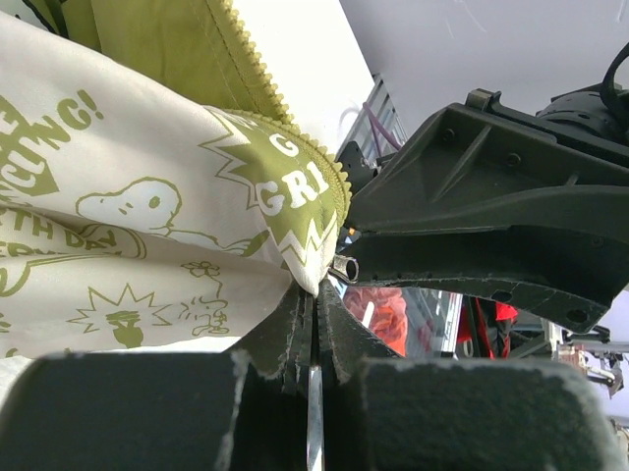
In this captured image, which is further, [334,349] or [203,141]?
[203,141]

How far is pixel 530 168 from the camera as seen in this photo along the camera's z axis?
152mm

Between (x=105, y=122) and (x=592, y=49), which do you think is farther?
(x=592, y=49)

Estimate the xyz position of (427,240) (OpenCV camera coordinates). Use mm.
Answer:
(49, 1, 168)

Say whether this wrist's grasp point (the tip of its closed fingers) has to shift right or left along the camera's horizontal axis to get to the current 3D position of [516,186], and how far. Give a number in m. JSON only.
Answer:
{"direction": "right", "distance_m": 0.079}

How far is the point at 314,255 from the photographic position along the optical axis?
119mm

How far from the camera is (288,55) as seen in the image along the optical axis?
18.13 inches

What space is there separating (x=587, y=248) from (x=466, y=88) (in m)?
0.577

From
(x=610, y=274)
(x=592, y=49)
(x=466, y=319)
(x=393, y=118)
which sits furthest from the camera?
(x=466, y=319)

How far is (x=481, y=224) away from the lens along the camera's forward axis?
0.468 ft

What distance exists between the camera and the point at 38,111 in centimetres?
10.8

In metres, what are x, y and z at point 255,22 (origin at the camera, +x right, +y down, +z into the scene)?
(-0.065, -0.237, 0.415)

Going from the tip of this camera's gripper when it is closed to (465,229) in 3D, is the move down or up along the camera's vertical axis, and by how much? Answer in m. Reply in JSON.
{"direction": "up", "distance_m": 0.022}

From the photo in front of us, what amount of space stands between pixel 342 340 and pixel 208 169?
0.071 meters

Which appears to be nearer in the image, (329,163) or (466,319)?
(329,163)

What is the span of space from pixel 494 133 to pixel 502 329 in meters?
1.166

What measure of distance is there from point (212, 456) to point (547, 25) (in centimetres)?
70.6

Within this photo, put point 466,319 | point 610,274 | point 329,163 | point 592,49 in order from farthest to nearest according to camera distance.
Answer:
point 466,319 > point 592,49 > point 610,274 > point 329,163

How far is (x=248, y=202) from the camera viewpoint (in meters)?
0.126

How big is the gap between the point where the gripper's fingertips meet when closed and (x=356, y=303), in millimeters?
379

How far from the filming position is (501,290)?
0.575 ft

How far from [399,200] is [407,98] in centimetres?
62.6

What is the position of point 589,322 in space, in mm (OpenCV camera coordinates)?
(122, 37, 169)

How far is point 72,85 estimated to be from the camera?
106mm

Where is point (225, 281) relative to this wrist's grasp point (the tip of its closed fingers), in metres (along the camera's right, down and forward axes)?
(-0.035, -0.002, 0.000)

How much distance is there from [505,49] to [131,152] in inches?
25.51

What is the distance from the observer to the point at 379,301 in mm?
580
